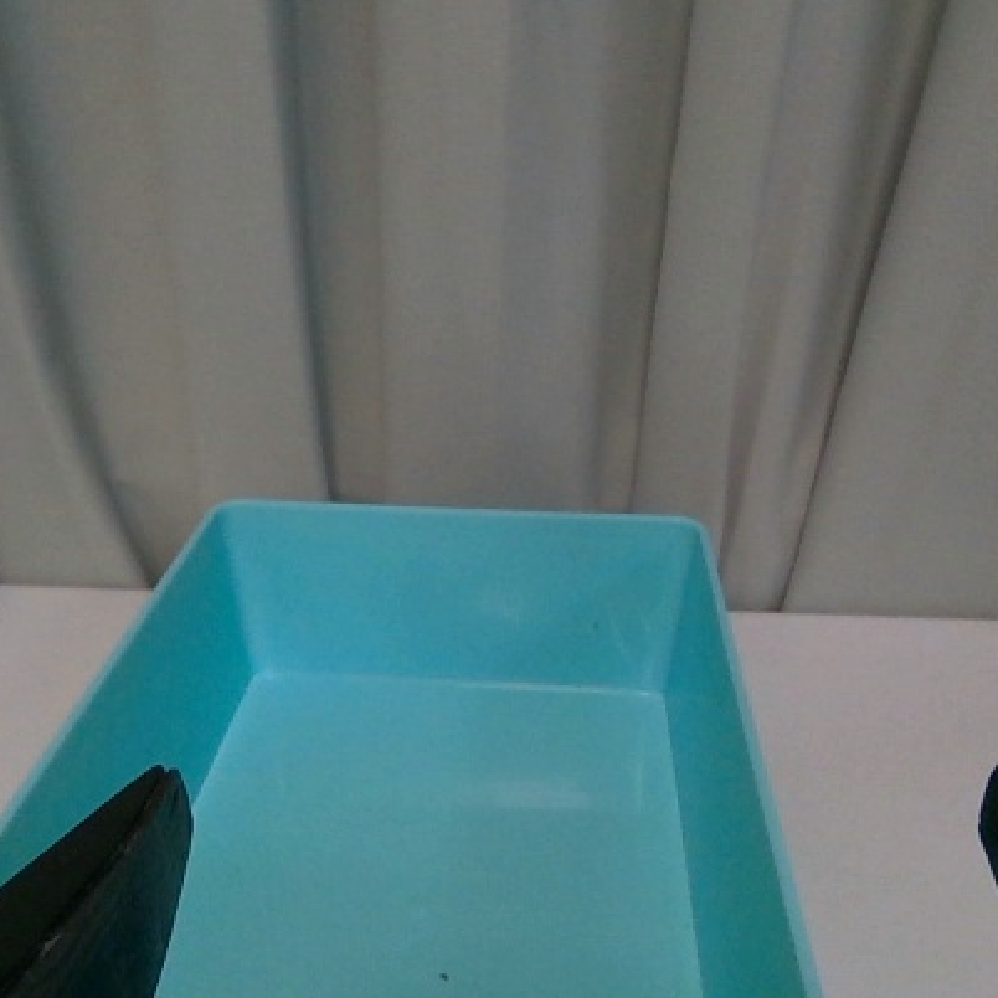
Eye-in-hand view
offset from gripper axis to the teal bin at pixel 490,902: left by 5 mm / down by 249 mm
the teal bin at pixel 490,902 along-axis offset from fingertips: 203 mm
